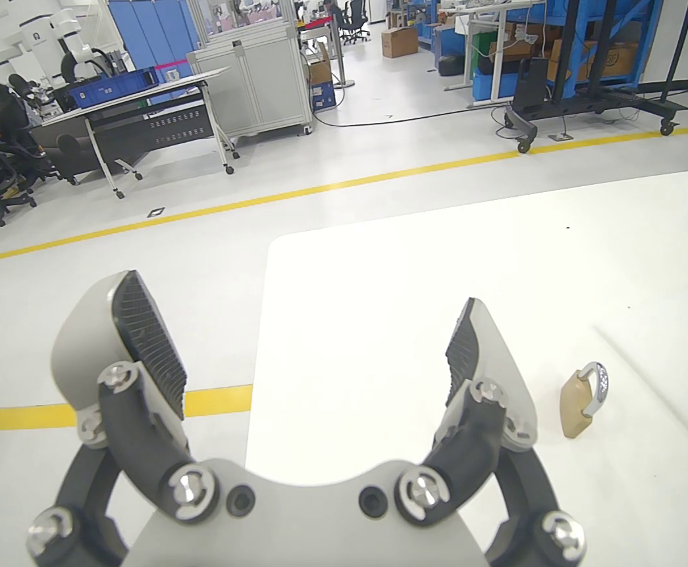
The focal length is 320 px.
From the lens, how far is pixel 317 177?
2291 mm

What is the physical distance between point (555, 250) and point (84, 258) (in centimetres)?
257.3

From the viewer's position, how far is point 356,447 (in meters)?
0.271

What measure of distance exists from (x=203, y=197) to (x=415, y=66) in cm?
377.0

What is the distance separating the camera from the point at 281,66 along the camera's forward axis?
2.625 meters

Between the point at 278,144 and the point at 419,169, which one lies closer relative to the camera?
the point at 419,169

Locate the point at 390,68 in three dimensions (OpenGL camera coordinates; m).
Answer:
(0.663, 3.083, -4.504)

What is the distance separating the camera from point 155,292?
5.227 feet

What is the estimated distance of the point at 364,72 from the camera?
14.747ft

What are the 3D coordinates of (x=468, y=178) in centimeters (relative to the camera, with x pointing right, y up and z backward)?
(76.6, 64.8, -201.3)

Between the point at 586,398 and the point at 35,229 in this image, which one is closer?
the point at 586,398

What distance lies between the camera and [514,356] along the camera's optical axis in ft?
1.035

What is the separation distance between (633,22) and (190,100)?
3.510m

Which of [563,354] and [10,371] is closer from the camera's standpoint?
[563,354]

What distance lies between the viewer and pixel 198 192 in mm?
2407

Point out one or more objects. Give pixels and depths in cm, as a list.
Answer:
- lock (582,400): 24.5 cm

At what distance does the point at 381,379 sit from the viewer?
0.312 metres

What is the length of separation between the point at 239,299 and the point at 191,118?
206.9 centimetres
